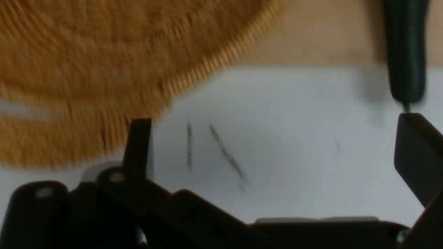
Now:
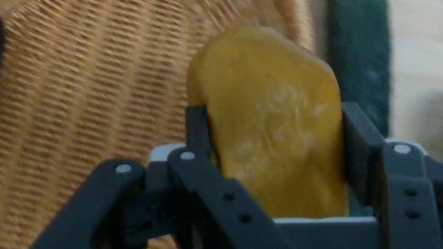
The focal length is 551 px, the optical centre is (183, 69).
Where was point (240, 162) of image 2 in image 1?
out of view
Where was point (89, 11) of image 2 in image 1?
out of view
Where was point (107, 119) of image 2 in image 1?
out of view
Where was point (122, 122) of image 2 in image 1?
out of view
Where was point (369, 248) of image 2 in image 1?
on the gripper
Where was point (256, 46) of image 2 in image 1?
out of view
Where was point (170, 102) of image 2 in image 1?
out of view
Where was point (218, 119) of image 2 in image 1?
out of view
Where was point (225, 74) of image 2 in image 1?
out of view
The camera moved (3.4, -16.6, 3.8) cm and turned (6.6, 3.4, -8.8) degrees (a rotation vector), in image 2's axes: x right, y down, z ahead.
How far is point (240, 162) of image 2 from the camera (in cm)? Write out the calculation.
In image 1: out of view, so can't triangulate
Estimated depth ≈ 17.1 cm
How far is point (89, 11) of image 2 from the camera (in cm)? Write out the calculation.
In image 1: out of view, so can't triangulate
Estimated depth ≈ 38.9 cm
